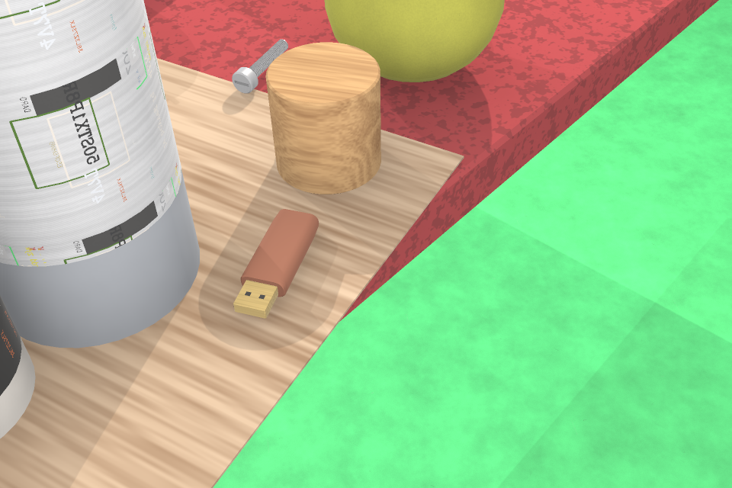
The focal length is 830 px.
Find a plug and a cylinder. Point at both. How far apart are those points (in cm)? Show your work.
Plug: pixel (275, 261), depth: about 29.8 cm
Cylinder: pixel (325, 117), depth: about 30.9 cm
Difference across the image: about 5.7 cm
Depth difference = 30.9 - 29.8 = 1.1 cm
Total distance = sqrt(difference across the image^2 + depth difference^2) = sqrt(5.7^2 + 1.1^2) = 5.8 cm
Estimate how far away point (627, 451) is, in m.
1.136
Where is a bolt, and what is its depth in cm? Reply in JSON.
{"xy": [251, 75], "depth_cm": 38.4}
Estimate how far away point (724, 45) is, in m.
1.882
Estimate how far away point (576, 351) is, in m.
1.262
